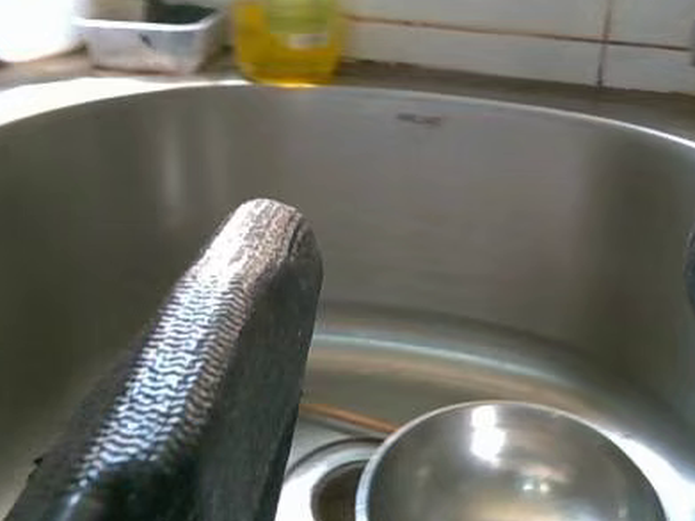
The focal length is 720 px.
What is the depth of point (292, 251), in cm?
8.9
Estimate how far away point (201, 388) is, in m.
0.06
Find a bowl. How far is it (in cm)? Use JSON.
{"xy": [495, 500], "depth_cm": 38.0}
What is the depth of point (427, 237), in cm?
49.0
